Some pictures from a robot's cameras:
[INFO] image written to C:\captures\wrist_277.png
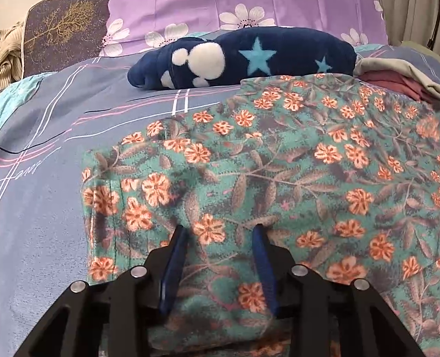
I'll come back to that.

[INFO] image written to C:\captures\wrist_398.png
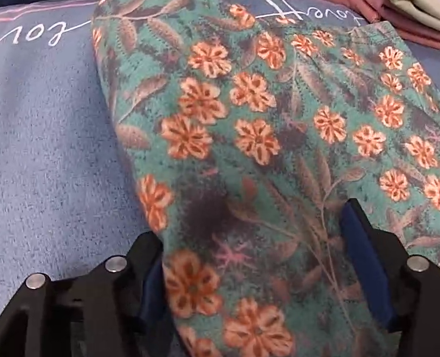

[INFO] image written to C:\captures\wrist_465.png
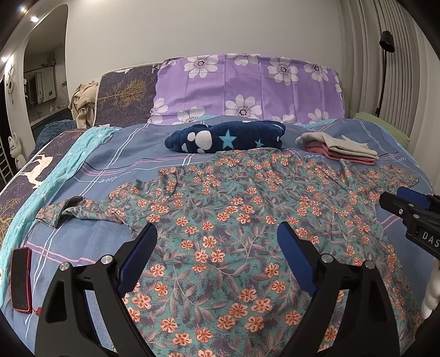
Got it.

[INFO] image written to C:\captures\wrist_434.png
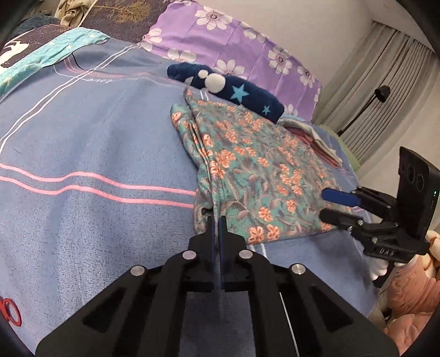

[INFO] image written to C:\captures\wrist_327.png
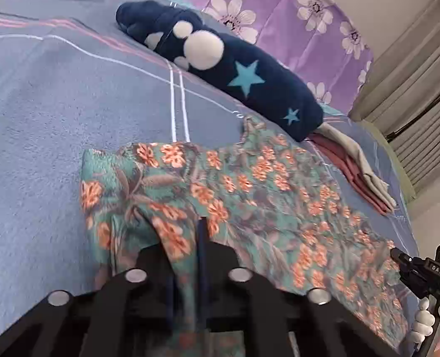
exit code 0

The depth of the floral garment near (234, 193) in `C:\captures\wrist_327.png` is 0.210 metres.
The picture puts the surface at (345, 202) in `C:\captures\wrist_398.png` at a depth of 0.108 metres.
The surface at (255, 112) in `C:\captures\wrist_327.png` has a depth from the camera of 0.385 metres.
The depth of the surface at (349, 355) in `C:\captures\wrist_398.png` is 0.084 metres.
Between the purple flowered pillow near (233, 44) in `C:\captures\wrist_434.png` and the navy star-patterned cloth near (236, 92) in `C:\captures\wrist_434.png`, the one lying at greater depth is the purple flowered pillow.
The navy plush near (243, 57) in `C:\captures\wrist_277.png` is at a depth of 0.270 metres.
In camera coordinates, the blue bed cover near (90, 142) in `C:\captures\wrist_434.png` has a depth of 0.132 metres.
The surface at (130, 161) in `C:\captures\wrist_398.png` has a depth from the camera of 0.096 metres.
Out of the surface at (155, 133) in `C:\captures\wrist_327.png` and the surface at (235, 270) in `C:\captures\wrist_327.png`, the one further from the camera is the surface at (155, 133) in `C:\captures\wrist_327.png`.
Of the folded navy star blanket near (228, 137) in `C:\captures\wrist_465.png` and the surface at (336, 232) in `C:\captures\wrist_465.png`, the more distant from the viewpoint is the folded navy star blanket near (228, 137) in `C:\captures\wrist_465.png`.
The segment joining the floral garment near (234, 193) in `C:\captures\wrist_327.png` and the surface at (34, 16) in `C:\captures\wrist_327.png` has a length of 0.323 metres.
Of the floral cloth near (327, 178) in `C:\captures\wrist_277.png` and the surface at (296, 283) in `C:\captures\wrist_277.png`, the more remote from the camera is the floral cloth near (327, 178) in `C:\captures\wrist_277.png`.
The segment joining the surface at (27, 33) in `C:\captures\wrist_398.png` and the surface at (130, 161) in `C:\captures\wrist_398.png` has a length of 0.124 metres.
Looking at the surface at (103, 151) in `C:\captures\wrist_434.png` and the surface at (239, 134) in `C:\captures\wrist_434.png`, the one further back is the surface at (239, 134) in `C:\captures\wrist_434.png`.
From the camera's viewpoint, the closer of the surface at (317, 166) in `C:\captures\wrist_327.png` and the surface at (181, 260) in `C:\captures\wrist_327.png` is the surface at (181, 260) in `C:\captures\wrist_327.png`.
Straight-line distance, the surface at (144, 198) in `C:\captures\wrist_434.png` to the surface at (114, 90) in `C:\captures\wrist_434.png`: 0.237 metres.
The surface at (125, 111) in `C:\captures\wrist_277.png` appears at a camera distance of 0.236 metres.
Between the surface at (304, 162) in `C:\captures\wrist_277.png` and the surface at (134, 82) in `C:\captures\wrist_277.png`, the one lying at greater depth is the surface at (134, 82) in `C:\captures\wrist_277.png`.
